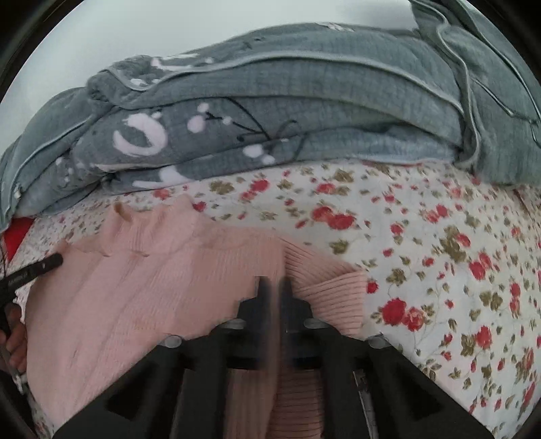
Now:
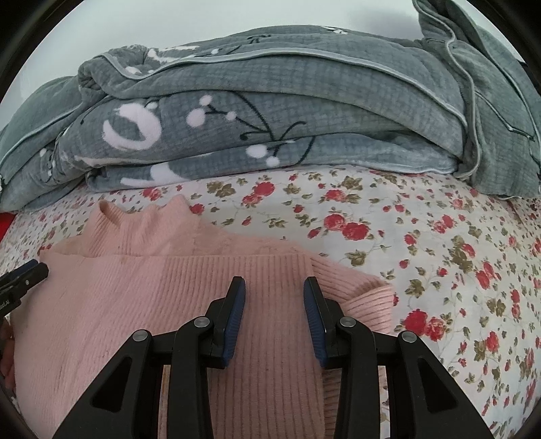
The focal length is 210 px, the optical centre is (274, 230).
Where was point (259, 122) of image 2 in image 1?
[253, 124]
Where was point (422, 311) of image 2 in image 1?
[401, 300]
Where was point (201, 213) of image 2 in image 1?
[203, 210]
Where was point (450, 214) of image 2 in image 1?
[445, 203]
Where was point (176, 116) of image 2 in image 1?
[178, 124]
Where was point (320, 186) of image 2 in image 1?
[311, 180]
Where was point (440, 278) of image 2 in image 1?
[425, 268]
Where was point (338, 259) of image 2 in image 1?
[321, 247]
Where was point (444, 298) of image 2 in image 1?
[428, 288]
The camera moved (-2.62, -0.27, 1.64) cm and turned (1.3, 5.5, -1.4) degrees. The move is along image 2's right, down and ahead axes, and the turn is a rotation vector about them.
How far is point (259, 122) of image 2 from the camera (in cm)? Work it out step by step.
Same point in image 1: (253, 124)
Lens distortion: too large to triangulate
Depth: about 19.9 cm
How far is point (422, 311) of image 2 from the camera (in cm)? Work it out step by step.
Same point in image 1: (401, 300)
Lens distortion: too large to triangulate
Depth: about 10.8 cm
